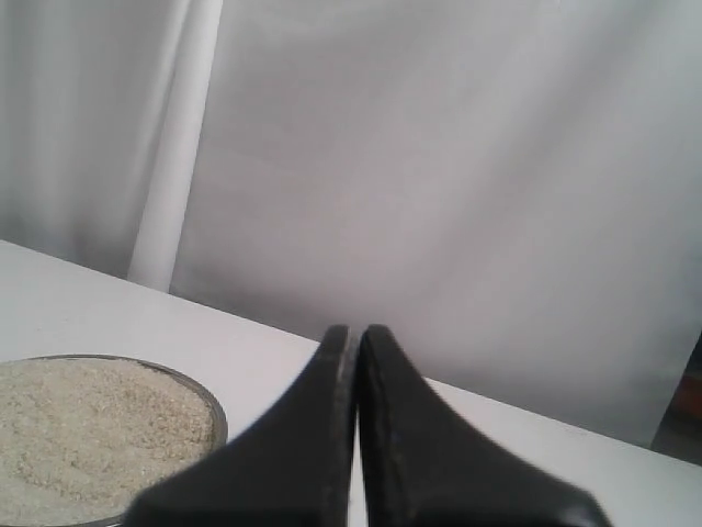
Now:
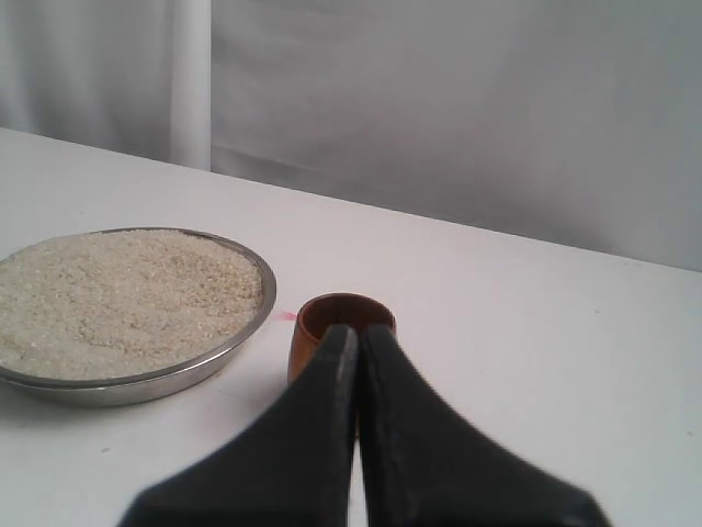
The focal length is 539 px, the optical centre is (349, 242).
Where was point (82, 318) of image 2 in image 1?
[23, 452]
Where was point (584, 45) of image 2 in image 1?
[530, 222]
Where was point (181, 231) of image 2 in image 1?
[139, 362]
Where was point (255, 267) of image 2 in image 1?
[208, 408]
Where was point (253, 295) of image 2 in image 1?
[202, 440]
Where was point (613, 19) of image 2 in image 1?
[556, 204]
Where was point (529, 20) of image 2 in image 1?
[483, 195]
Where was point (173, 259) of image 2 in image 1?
[126, 393]
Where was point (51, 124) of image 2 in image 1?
[21, 231]
